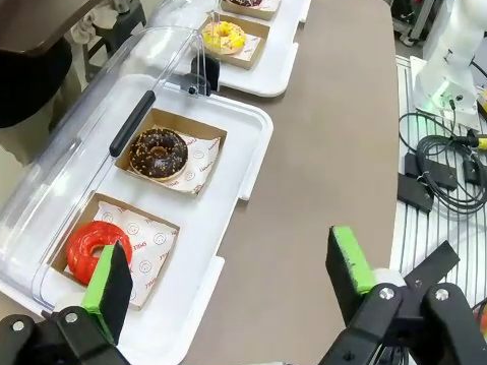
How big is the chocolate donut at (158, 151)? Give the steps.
True span ≈ 8.9 cm
Opposite edges: (130, 154), (187, 154)
Span in pixels = 187 − 130 = 57 px
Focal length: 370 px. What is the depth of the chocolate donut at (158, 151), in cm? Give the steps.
Distance from the camera = focal length × true span / span in pixels = 370 × 8.9 / 57 = 57.8 cm
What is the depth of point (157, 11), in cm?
59.4
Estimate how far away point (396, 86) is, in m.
0.725
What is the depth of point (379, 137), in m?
0.638
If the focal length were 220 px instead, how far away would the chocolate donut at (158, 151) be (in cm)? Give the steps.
Distance from the camera = focal length × true span / span in pixels = 220 × 8.9 / 57 = 34.4 cm
